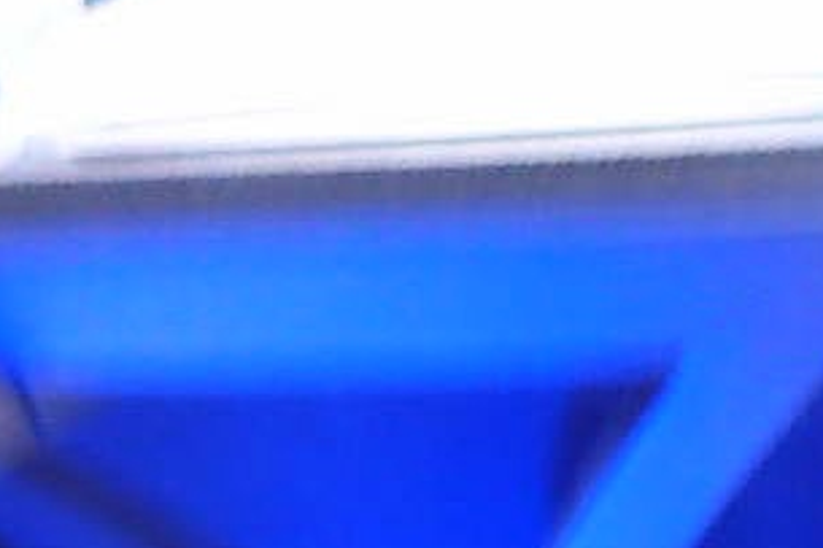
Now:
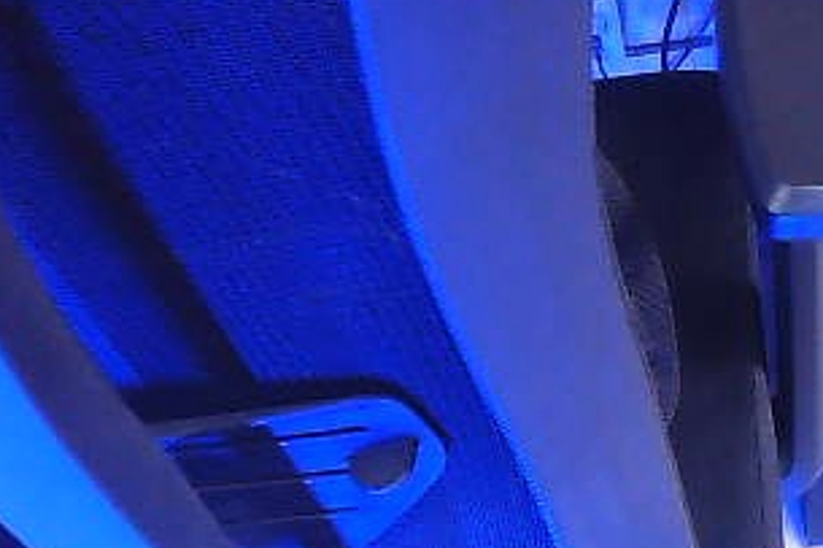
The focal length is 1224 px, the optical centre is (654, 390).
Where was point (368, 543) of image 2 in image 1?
out of view
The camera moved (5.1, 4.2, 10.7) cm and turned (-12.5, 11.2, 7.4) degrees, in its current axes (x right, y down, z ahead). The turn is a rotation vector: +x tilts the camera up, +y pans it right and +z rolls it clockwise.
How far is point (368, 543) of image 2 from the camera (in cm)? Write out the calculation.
Same point in image 1: out of view, so can't triangulate
Estimated depth ≈ 45.3 cm
